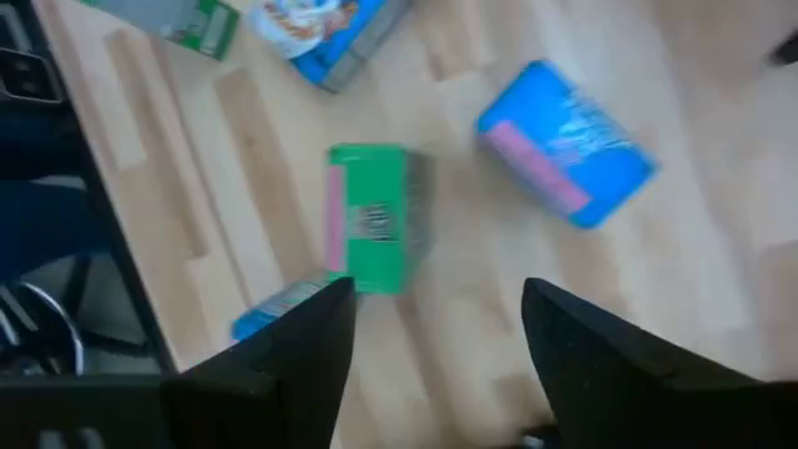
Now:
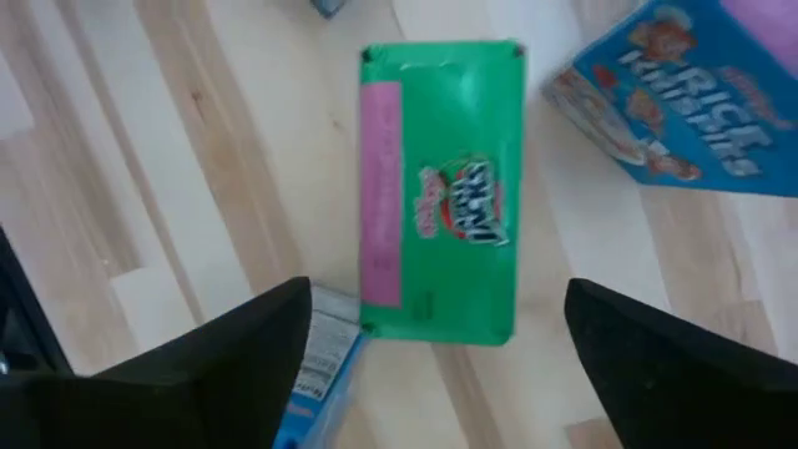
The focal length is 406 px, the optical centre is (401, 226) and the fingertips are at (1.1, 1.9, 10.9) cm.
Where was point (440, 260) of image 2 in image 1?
[365, 249]
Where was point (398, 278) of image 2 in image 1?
[345, 257]
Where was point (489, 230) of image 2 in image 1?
[389, 235]
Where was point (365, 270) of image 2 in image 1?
[332, 251]
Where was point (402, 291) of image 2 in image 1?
[346, 264]
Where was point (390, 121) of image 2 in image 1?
[340, 185]
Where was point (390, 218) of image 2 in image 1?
[340, 230]
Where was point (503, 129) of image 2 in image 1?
[393, 191]
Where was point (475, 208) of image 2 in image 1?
[381, 225]
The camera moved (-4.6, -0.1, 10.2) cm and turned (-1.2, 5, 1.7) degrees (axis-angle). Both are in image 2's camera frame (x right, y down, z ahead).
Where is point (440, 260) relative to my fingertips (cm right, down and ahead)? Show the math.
In image 1: (365, 249)
Lens distortion: small
Without the rotation = (365, 249) rotated by (1.2, -5, -1.7) degrees = (330, 242)
Parallax in x = 330 - 440 = -110 px
Pixels from centre = 330 - 401 = -71 px
Depth = (focal length * move right - pixels from centre * move ahead) / parallax = (406 * (-4.6) - (-71) * 10.2) / (-110) = (-1867.6 - (-724.2)) / (-110) = -1143.4 / (-110) = 10.4 cm
Right of the camera = (x - centre x) * depth / focal length = (440 - 401) * 10.4 / 406 = 1.0 cm
Down from the camera = (y - centre y) * depth / focal length = (260 - 226) * 10.4 / 406 = 0.9 cm
From the fingertips = (right, down, depth) - fingertips = (1.0, 0.9, 10.4) - (1.1, 1.9, 10.9) = (-0.1, -1.0, -0.5) cm
Between the fingers? maybe
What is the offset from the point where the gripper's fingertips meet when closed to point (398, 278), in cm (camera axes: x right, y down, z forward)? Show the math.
In image 1: (345, 257)
Lens distortion: small
Without the rotation = (345, 257) rotated by (1.2, -5, -1.7) degrees = (309, 251)
Parallax in x = 309 - 398 = -89 px
Pixels from centre = 309 - 401 = -92 px
Depth = (focal length * move right - pixels from centre * move ahead) / parallax = (406 * (-4.6) - (-92) * 10.2) / (-89) = (-1867.6 - (-938.4)) / (-89) = -929.2 / (-89) = 10.4 cm
Right of the camera = (x - centre x) * depth / focal length = (398 - 401) * 10.4 / 406 = -0.1 cm
Down from the camera = (y - centre y) * depth / focal length = (278 - 226) * 10.4 / 406 = 1.3 cm
From the fingertips = (right, down, depth) - fingertips = (-0.1, 1.3, 10.4) - (1.1, 1.9, 10.9) = (-1.2, -0.6, -0.5) cm
Between the fingers? yes
